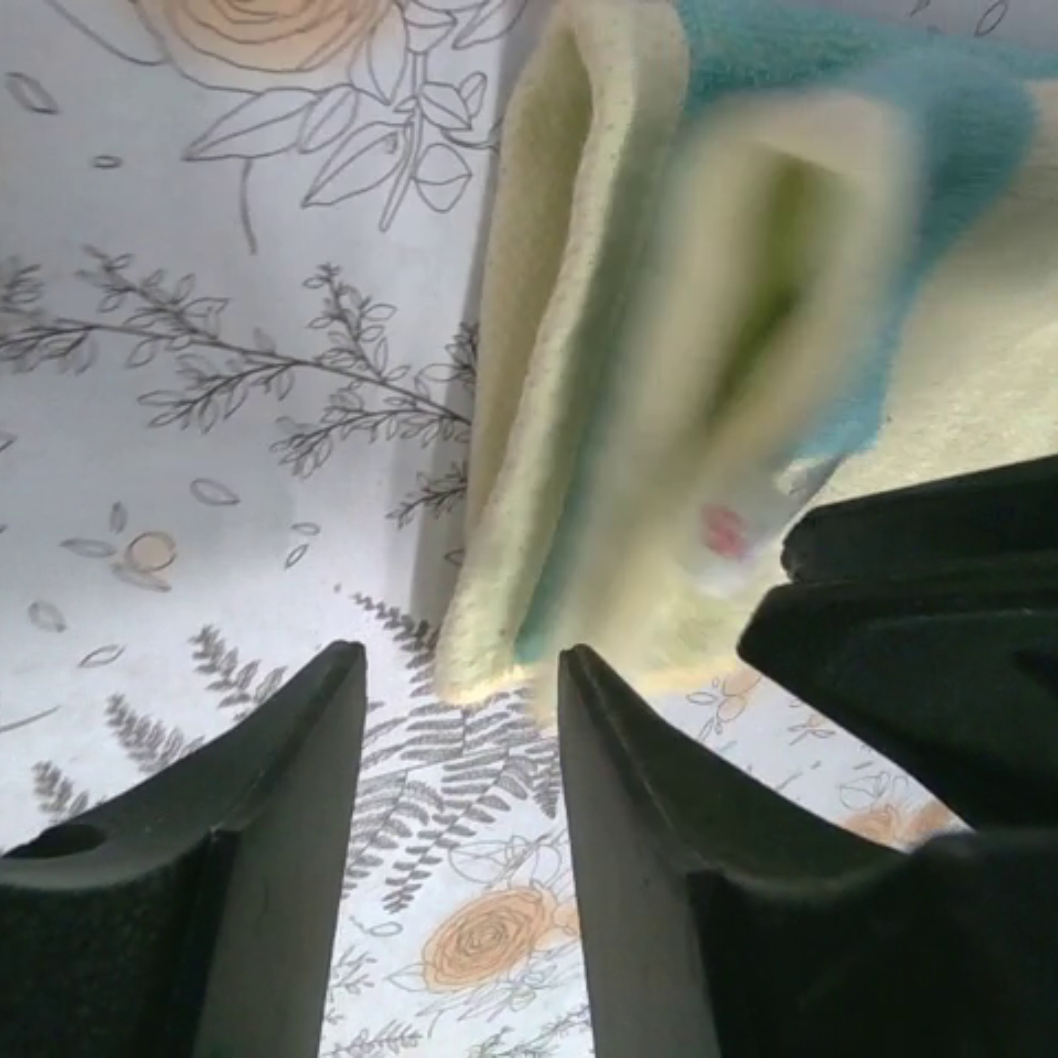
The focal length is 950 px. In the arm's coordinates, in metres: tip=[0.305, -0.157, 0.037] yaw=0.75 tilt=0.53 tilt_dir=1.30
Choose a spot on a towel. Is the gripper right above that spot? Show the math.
Towel: at (889, 258)
Going straight down, the gripper lands at: (380, 552)
Error right in the picture ≈ 0.080 m
Error up in the picture ≈ 0.051 m
Picture right, in the arm's axes = (cos(yaw), sin(yaw)) = (cos(0.75), sin(0.75)) = (0.732, 0.682)
Picture up, in the arm's axes = (-sin(yaw), cos(yaw)) = (-0.682, 0.732)
Move = error right × picture right + error up × picture up = 0.080 × (0.732, 0.682) + 0.051 × (-0.682, 0.732) = (0.024, 0.092) m
Target = tip + move = (0.305, -0.157) + (0.024, 0.092) = (0.329, -0.065) m
Distance to move = √(0.024² + 0.092²) = 0.095 m
Lined up (within 0.02 m)? 0.095 ≥ 0.02, so no
